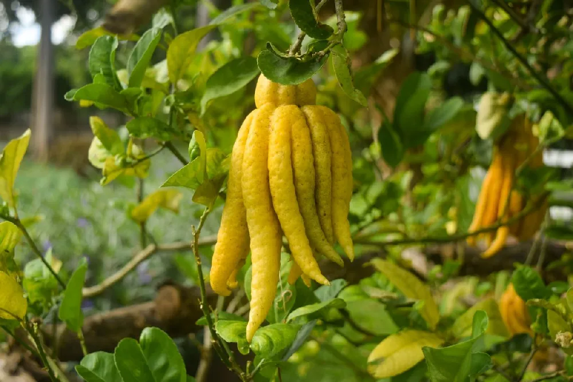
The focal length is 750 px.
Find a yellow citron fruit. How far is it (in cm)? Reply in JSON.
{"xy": [283, 194], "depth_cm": 46.3}
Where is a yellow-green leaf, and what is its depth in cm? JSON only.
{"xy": [400, 352], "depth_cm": 58.5}
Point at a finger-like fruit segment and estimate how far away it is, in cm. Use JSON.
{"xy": [261, 221], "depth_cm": 46.7}
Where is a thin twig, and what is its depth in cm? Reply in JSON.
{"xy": [204, 304], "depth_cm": 50.9}
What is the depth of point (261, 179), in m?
0.47
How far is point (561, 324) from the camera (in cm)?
57.2
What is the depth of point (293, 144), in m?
0.47
